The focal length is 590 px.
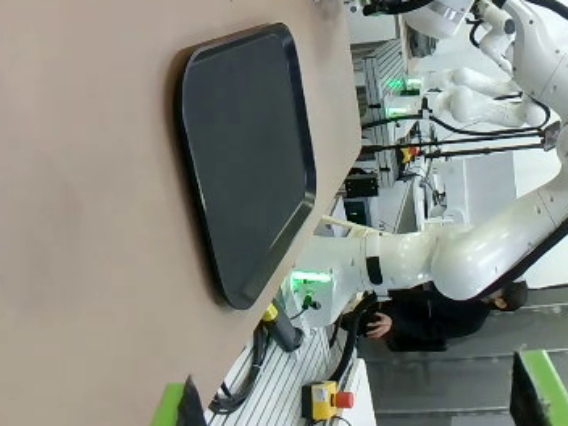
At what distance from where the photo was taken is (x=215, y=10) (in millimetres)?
555

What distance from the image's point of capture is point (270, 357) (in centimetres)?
107.1

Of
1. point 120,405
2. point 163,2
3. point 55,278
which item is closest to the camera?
point 55,278

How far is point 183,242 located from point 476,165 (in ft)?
8.071

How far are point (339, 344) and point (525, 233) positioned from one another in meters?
0.629

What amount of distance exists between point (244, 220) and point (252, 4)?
24.7 centimetres

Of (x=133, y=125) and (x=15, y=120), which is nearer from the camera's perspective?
(x=15, y=120)

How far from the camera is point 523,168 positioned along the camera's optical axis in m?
2.867

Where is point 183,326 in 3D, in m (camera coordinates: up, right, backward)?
(-0.100, -0.089, -0.502)

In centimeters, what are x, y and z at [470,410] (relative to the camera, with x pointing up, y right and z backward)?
(-132.6, 118.5, -356.3)

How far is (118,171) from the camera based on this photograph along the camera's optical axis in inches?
16.40

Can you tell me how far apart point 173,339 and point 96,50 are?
24.3 cm

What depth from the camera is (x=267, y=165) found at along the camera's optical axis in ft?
2.239

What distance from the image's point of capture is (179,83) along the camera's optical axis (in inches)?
19.32

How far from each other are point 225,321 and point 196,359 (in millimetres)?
67

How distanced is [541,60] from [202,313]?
750 millimetres

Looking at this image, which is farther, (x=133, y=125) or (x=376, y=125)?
(x=376, y=125)

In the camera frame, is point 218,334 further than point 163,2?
Yes

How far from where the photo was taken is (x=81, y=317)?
1.228ft

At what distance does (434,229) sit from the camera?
1101 mm

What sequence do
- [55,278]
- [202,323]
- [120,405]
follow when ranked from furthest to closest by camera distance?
[202,323], [120,405], [55,278]

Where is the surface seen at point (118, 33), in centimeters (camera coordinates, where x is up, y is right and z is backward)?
(13.0, -12.6, -41.0)

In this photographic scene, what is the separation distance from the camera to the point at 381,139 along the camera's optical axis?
2.784 m
